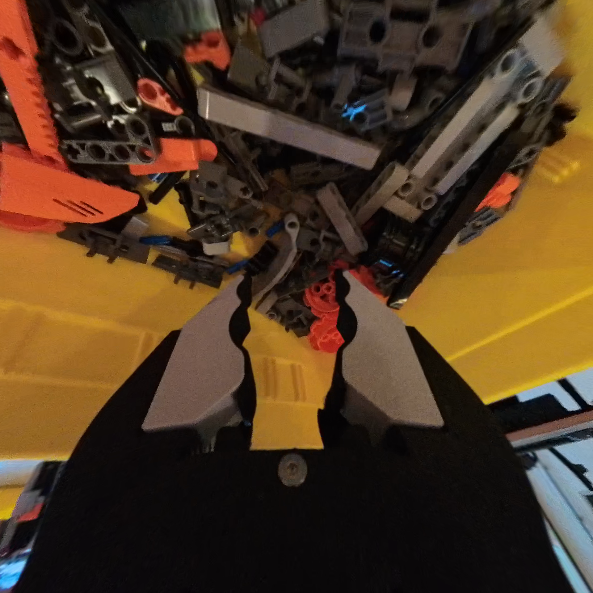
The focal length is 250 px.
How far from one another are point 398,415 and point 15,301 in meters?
0.144

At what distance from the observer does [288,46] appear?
8.2cm

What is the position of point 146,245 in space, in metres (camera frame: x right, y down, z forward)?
(-0.078, -0.027, 0.130)

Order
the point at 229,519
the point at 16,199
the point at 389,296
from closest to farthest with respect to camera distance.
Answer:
the point at 229,519
the point at 16,199
the point at 389,296

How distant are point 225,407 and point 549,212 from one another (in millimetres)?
171

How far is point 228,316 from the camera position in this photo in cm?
9.8

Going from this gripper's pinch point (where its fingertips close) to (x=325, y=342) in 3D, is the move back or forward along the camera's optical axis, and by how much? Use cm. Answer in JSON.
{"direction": "forward", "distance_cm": 2.8}

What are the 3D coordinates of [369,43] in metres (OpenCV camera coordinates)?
(0.022, -0.078, 0.077)

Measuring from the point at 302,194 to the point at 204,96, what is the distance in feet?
0.177

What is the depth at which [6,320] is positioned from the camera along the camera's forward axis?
0.094 meters

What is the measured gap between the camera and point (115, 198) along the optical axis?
103 millimetres

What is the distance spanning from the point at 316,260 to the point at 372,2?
0.324ft

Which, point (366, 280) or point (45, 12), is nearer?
point (45, 12)

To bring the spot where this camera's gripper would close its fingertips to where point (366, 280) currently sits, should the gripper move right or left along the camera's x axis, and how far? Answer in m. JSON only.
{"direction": "right", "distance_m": 0.045}

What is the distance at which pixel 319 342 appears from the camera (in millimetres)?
178

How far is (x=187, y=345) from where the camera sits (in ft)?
0.280

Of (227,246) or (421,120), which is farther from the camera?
(227,246)

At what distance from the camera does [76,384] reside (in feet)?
0.322

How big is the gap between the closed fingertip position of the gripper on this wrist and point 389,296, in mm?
65

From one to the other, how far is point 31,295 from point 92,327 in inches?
0.97

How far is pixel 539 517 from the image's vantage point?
0.154 feet

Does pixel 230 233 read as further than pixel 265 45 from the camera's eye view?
Yes

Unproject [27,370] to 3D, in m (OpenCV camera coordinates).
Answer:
(-0.099, 0.027, 0.091)

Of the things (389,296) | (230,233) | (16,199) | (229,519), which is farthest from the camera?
(389,296)

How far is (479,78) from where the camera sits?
0.299 ft

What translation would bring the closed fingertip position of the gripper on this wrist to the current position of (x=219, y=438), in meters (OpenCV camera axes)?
(-0.017, 0.047, -0.095)

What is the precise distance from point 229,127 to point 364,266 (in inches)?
3.77
